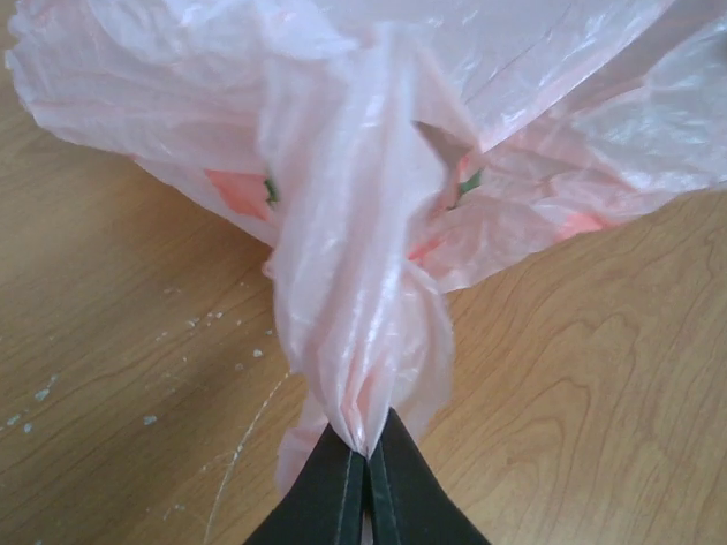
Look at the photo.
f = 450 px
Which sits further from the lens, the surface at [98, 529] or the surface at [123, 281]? the surface at [123, 281]
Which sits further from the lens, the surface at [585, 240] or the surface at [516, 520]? the surface at [585, 240]
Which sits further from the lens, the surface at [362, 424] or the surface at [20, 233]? the surface at [20, 233]
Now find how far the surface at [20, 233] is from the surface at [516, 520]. 0.336 m
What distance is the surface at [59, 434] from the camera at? 0.226 m
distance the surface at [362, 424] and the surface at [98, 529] 0.201 m
